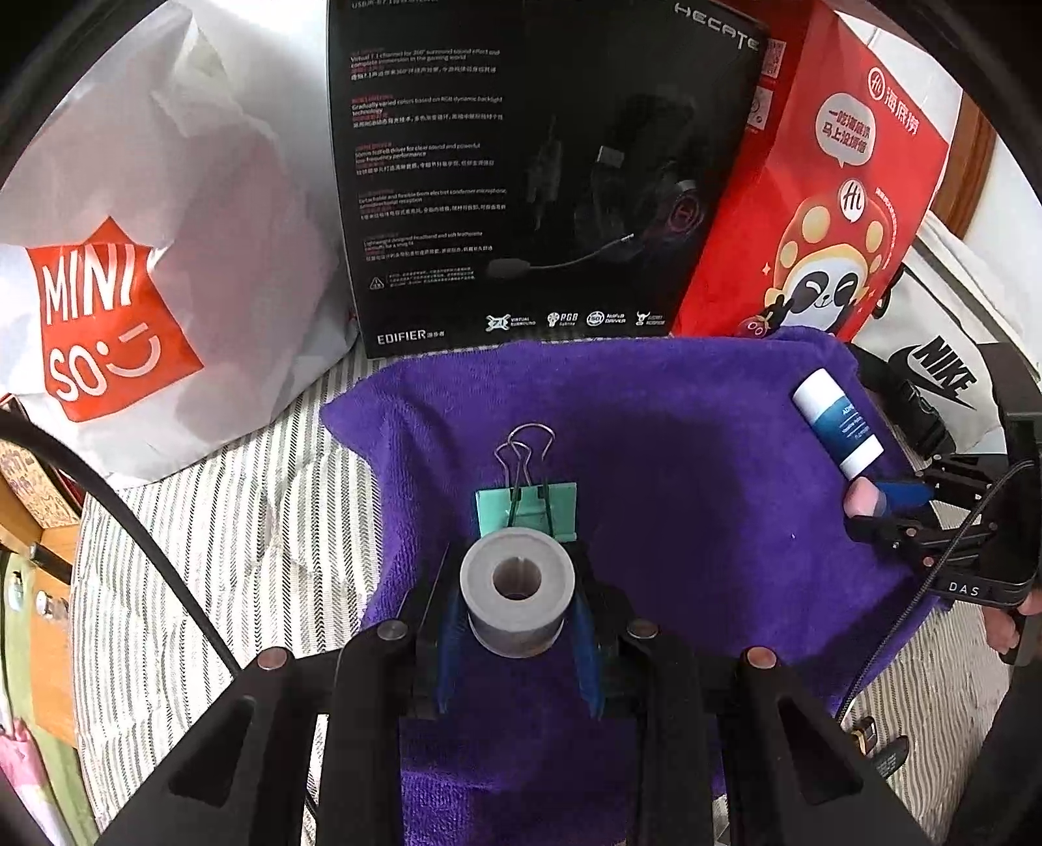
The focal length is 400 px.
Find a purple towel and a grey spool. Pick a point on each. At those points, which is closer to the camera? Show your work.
Purple towel: pixel (710, 498), depth: about 19.0 cm
Grey spool: pixel (515, 576), depth: about 10.3 cm
Comparison: 10.3 < 19.0
Closer to the camera: grey spool
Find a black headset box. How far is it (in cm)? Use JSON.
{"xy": [533, 160], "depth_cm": 14.8}
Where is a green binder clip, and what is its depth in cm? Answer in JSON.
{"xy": [544, 506], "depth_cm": 16.3}
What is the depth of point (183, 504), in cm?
16.4
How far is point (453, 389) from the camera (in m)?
0.18
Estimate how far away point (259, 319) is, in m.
0.14
